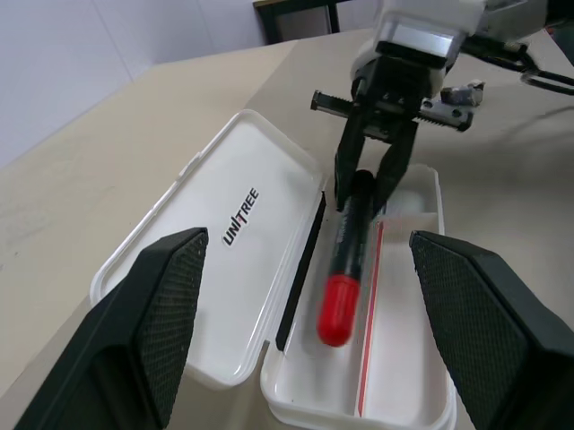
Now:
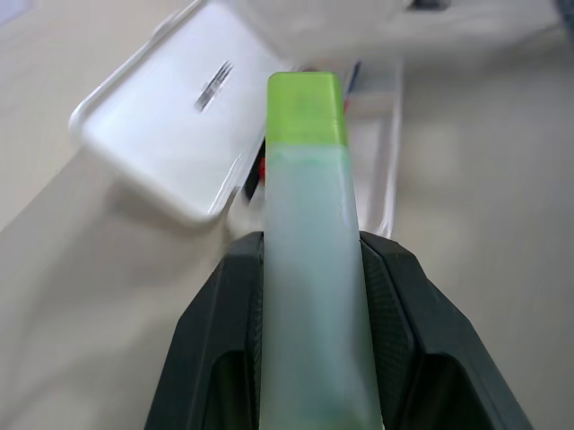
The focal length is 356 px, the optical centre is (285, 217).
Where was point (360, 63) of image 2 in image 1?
hidden
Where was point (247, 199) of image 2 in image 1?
[279, 352]
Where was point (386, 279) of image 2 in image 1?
on the gripper
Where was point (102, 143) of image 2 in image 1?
hidden
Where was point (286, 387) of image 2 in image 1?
out of view
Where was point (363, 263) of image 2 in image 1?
on the gripper
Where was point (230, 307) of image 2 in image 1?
on the gripper
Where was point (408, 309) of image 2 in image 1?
on the gripper
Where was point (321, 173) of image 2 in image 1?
out of view
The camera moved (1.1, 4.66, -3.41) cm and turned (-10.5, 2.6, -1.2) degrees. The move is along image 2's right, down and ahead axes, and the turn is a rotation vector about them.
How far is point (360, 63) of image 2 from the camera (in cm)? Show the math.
Match in image 1: hidden, so can't triangulate
Estimated depth ≈ 33.0 cm
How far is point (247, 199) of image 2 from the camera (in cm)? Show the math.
Match in image 1: (279, 352)
Lens distortion: small
Without the rotation = (279, 352) rotated by (10.5, -2.6, 1.2) degrees = (261, 281)
Parallax in y = 281 − 199 = 82 px
Pixels from centre = 281 − 217 = 64 px
Depth = (focal length × move down − pixels from centre × move ahead) / parallax = (356 × 4.66 − 64 × (-3.41)) / 82 = (1658.96 − (-218.24)) / 82 = 1877.2 / 82 = 22.9 cm
